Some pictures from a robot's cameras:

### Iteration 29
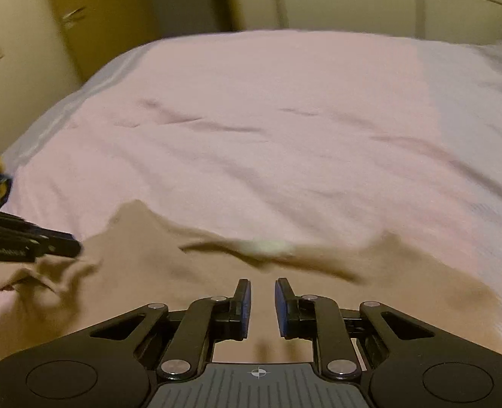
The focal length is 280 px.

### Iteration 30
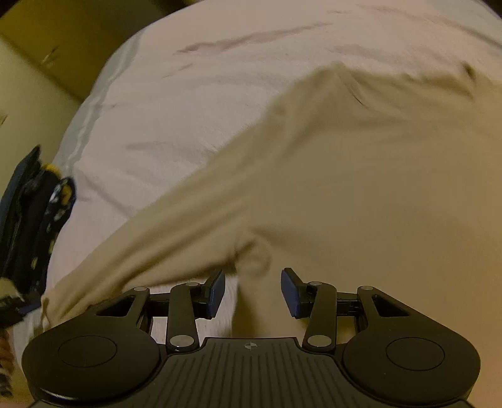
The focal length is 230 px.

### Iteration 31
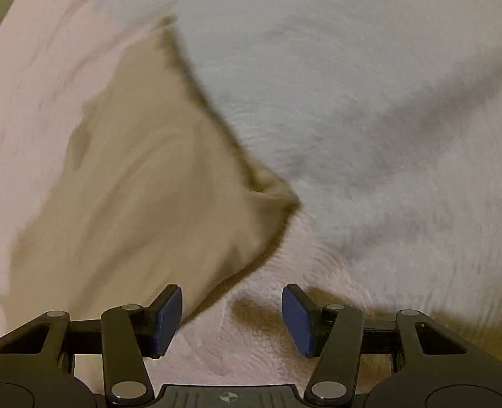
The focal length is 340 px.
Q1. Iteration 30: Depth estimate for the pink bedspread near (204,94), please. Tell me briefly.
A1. Close to 32.5 cm.

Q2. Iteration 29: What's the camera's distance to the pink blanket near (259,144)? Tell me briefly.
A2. Somewhere near 35.9 cm.


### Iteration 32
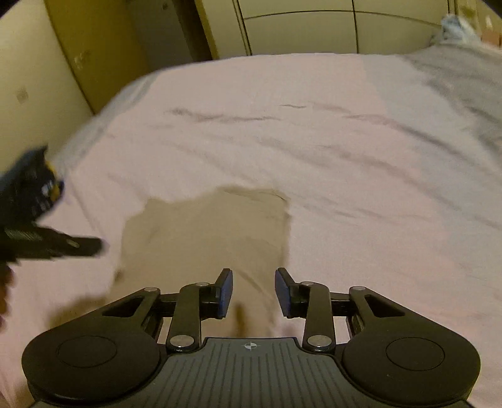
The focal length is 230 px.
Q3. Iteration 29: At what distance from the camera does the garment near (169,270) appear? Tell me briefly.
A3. 24.6 cm, roughly.

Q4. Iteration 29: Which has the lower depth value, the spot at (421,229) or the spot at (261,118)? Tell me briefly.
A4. Pretty sure it's the spot at (421,229).

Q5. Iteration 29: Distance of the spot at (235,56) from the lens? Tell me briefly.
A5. Around 65.7 cm.

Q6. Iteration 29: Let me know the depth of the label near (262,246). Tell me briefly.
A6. Maybe 24.8 cm.

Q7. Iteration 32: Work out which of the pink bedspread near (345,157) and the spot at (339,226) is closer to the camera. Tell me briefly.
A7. The spot at (339,226) is nearer the lens.

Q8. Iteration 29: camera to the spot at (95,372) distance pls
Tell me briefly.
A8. Close to 4.8 cm.

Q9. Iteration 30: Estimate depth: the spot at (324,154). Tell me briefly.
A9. It's 19.9 cm away.

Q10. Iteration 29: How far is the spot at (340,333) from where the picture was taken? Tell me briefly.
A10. Roughly 7.1 cm from the viewpoint.

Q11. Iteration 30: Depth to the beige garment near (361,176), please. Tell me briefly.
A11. Somewhere near 17.6 cm.

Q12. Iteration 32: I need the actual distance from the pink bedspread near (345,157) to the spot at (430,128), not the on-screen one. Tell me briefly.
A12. About 23.6 cm apart.

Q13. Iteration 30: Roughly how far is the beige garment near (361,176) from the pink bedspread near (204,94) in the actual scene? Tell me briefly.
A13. It comes to 26.9 cm.

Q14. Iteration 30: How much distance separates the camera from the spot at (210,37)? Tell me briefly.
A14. Maybe 41.1 cm.

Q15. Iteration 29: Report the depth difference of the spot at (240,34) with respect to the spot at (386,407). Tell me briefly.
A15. The spot at (240,34) sits 79.4 cm further back.

